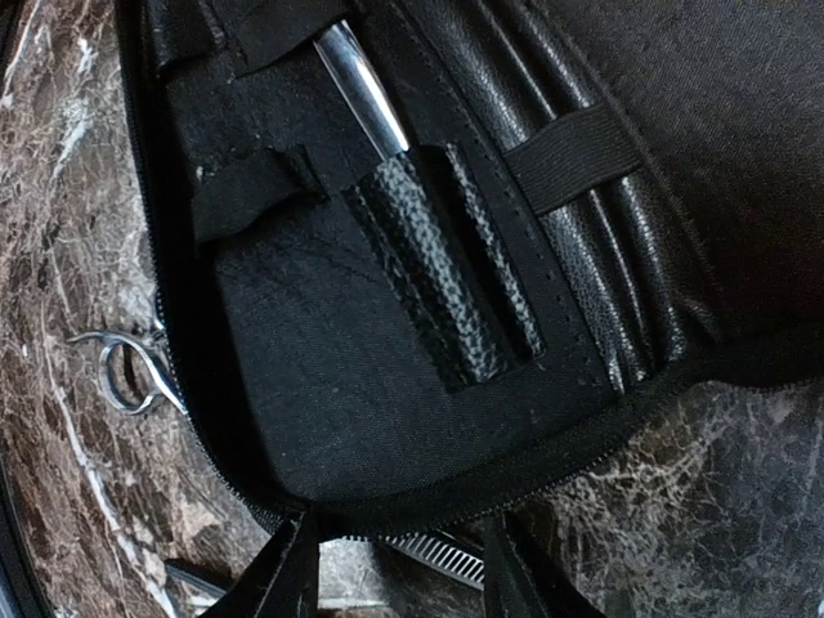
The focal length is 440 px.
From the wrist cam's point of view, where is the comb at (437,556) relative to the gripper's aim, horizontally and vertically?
Correction is 0.009 m to the right and 0.016 m down.
